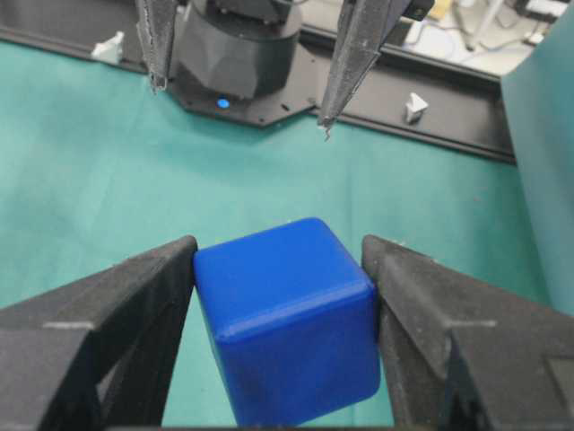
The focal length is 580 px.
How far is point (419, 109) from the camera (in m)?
0.665
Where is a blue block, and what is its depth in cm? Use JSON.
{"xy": [288, 298], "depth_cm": 11.3}
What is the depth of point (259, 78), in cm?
59.0
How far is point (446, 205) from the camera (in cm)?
61.9
